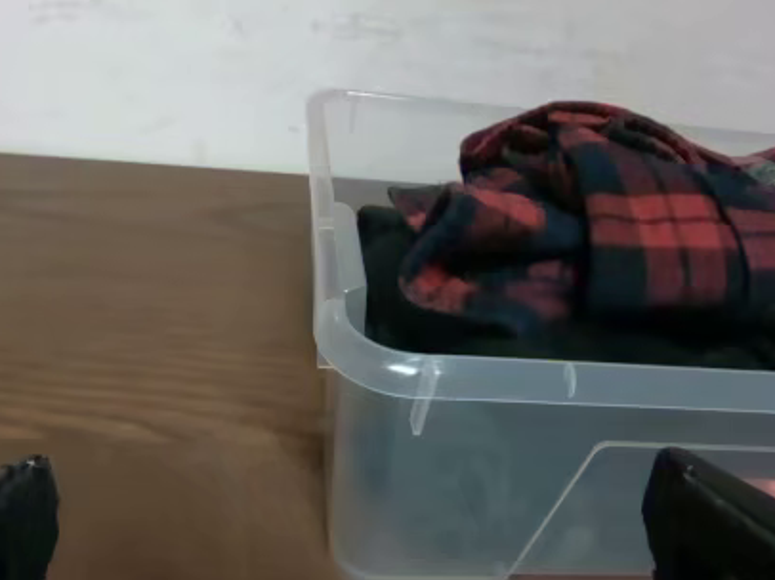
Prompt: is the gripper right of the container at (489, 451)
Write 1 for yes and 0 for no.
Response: 0

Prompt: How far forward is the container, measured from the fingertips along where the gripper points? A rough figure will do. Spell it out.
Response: nine centimetres

